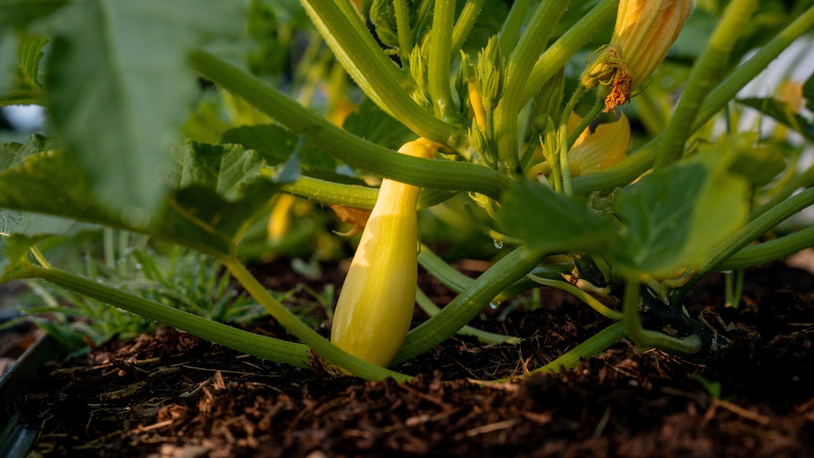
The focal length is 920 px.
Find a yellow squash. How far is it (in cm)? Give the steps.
Position in the image: (382, 274)
Edge pixels: (361, 359), (415, 140)
Apparent size = sqrt((415 - 361)**2 + (359 - 140)**2) = 226 px
Physical size ~ 16.9 cm
Distance from the camera = focal length * physical size / apparent size = 920 * 16.9 / 226 = 68.8 cm
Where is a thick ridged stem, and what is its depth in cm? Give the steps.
Position in the image: (180, 319)
Edge pixels: (28, 268), (307, 361)
Apparent size = sqrt((307 - 28)**2 + (361 - 268)**2) = 294 px
Physical size ~ 22.2 cm
Distance from the camera = focal length * physical size / apparent size = 920 * 22.2 / 294 = 69.5 cm
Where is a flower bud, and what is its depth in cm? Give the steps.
Position in the image: (588, 148)
Edge pixels: (526, 173), (629, 134)
Apparent size = sqrt((629 - 526)**2 + (173 - 134)**2) = 110 px
Physical size ~ 9.8 cm
Distance from the camera = focal length * physical size / apparent size = 920 * 9.8 / 110 = 82.0 cm
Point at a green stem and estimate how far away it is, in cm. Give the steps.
Position in the image: (346, 139)
Edge pixels: (192, 66), (497, 198)
Apparent size = sqrt((497 - 192)**2 + (198 - 66)**2) = 332 px
Physical size ~ 22.8 cm
Distance from the camera = focal length * physical size / apparent size = 920 * 22.8 / 332 = 63.2 cm
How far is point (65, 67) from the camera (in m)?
0.509
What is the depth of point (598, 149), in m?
0.818
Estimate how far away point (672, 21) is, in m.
0.695
